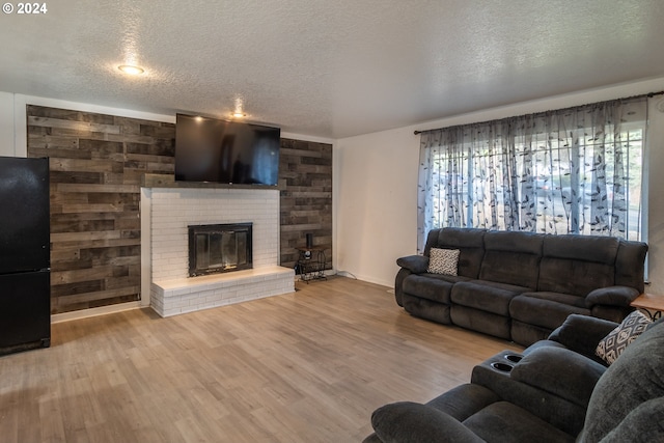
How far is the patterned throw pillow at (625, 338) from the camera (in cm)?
183.8
